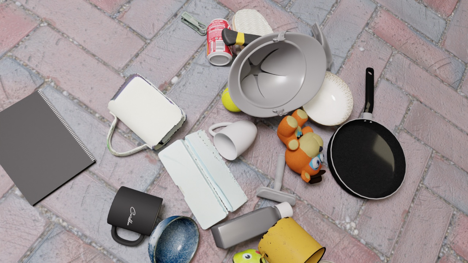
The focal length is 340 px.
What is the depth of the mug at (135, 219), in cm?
67.8
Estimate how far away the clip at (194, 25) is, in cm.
87.0
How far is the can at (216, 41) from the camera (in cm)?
84.5
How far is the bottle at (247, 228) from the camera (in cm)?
71.5
